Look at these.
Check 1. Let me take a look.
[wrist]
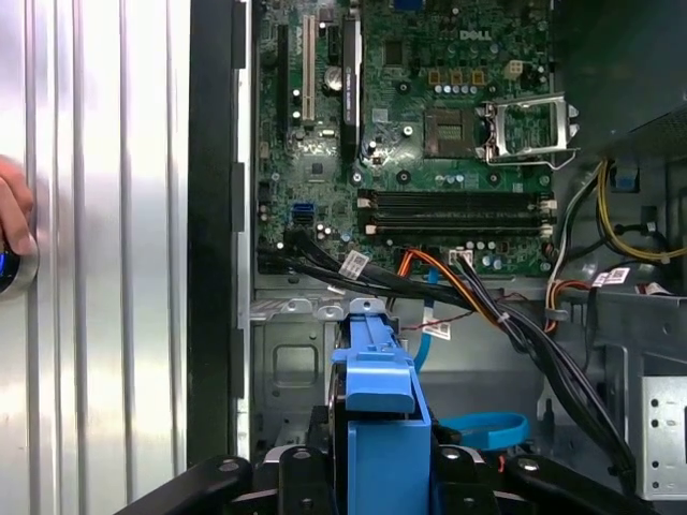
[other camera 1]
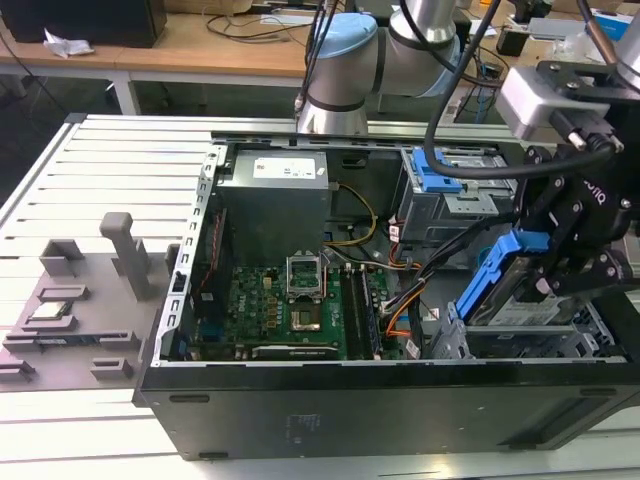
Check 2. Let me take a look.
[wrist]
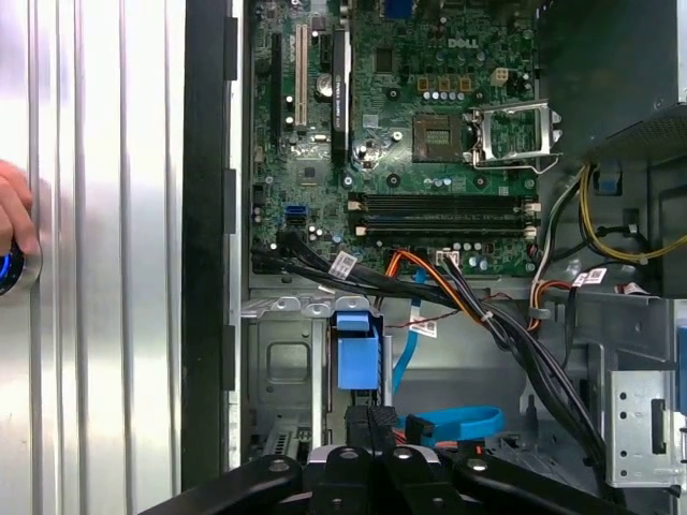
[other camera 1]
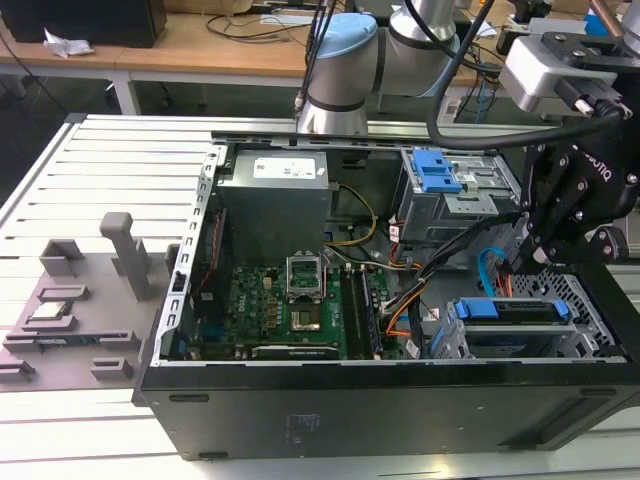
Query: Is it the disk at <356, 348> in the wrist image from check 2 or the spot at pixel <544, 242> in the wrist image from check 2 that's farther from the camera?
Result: My answer is the spot at pixel <544, 242> in the wrist image from check 2.
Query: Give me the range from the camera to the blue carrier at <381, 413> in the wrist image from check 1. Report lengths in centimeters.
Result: That's 11.3 centimeters.
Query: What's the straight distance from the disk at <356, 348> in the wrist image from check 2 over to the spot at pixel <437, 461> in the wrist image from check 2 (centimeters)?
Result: Straight line: 11.0 centimeters.
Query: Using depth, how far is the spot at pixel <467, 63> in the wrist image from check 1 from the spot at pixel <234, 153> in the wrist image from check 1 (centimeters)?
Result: 25.1 centimeters or so.
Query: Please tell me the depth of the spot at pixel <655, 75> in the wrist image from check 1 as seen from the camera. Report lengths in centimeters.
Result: Close to 25.3 centimeters.
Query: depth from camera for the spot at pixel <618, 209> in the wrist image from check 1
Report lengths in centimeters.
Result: The depth is 36.7 centimeters.
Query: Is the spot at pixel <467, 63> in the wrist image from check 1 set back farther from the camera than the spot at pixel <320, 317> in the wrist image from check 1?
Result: yep
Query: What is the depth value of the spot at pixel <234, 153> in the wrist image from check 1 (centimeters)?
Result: Maybe 19.5 centimeters.
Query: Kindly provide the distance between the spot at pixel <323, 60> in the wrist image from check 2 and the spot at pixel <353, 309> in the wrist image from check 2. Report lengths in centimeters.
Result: Around 23.9 centimeters, point to point.
